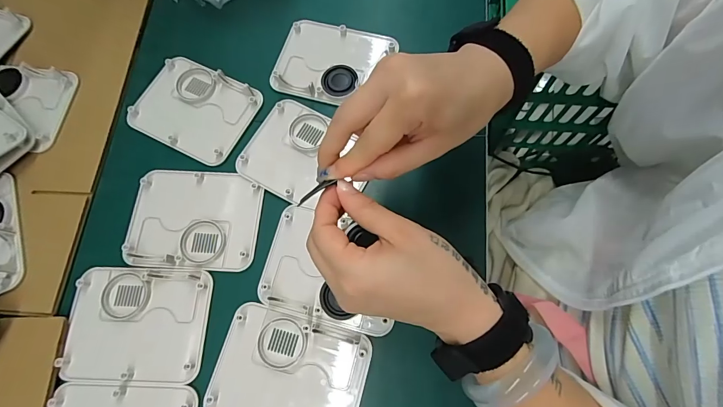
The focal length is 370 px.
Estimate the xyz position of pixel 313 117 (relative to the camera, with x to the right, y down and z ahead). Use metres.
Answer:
(-0.050, -0.089, 0.389)

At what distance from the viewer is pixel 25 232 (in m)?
0.368

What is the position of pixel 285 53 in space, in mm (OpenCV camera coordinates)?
(-85, -168, 419)

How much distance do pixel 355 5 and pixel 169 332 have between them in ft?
1.340

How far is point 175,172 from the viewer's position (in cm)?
38.3

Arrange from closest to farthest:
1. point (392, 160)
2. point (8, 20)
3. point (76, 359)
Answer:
1. point (392, 160)
2. point (76, 359)
3. point (8, 20)

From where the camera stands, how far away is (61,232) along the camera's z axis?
1.199 ft

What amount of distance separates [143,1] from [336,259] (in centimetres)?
43.4

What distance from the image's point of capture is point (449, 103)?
21.7 centimetres

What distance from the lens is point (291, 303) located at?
1.100 ft

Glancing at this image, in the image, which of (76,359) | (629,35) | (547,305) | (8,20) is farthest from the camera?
(8,20)

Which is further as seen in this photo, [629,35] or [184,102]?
[184,102]

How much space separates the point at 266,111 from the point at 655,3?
344 mm

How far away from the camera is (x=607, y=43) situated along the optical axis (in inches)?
11.14

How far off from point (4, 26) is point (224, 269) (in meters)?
0.403

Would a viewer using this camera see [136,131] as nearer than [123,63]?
Yes

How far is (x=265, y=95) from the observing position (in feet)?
1.337

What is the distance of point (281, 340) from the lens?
328 millimetres

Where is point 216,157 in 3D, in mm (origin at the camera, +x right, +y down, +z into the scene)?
(-148, -47, 385)

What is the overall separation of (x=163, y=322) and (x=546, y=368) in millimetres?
311

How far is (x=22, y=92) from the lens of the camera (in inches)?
16.39

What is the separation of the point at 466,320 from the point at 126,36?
1.609 ft
